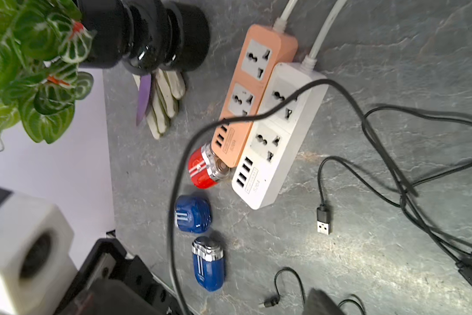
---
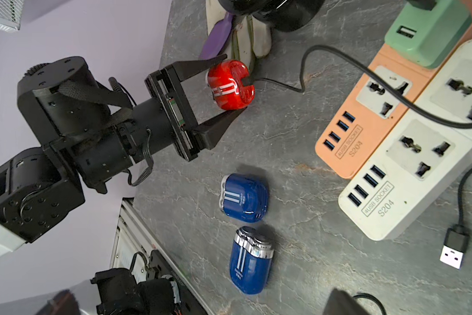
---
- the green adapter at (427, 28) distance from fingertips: 22 centimetres
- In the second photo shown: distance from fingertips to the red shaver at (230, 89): 27 centimetres
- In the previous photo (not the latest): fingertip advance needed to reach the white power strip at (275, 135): 22 centimetres
